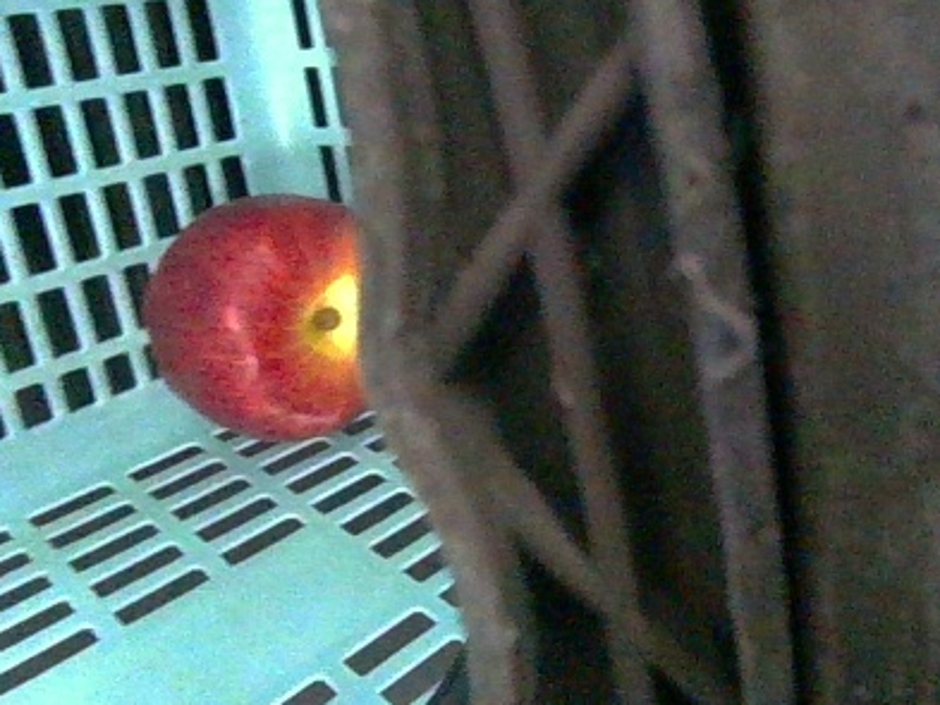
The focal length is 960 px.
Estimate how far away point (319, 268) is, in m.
0.270
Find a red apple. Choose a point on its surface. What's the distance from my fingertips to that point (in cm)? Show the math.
Where the fingertips would meet: pixel (676, 487), depth ~ 10.2 cm
Red apple: pixel (261, 316), depth ~ 26.4 cm
Forward = object depth - fingertip depth = 26.4 - 10.2 = 16.2 cm
Right of the fingertips ~ -10.0 cm
Down from the fingertips ~ -1.3 cm
Total distance = sqrt(forward**2 + right**2 + down**2) = sqrt(16.2**2 + (-10.0)**2 + (-1.3)**2) = 19.1 cm
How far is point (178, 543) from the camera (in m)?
0.254
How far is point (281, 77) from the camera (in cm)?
31.4
